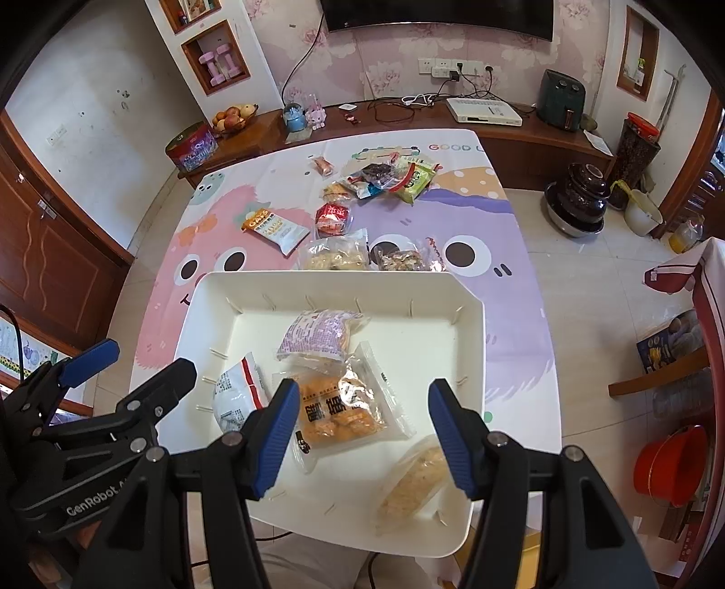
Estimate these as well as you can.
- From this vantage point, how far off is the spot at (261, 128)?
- about 101 cm
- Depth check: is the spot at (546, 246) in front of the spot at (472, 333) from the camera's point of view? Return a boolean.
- false
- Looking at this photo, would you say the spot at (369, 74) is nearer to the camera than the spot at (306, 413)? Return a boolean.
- false
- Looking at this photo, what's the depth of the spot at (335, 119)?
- about 112 cm
